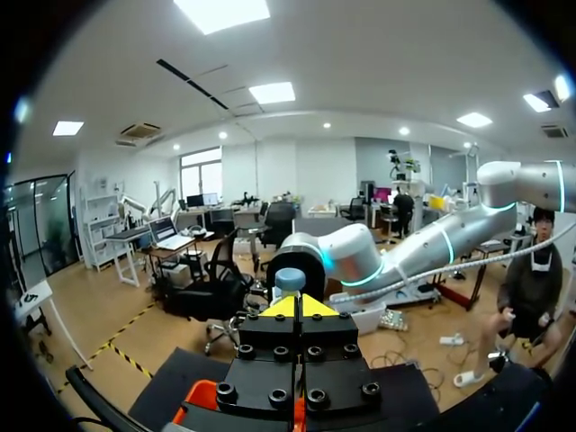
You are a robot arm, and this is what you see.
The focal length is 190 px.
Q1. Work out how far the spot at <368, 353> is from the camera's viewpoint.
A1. 1.16m

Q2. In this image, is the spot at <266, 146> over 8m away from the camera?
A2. no

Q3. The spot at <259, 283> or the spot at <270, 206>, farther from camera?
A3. the spot at <270, 206>

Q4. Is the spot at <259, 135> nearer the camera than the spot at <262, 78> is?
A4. no

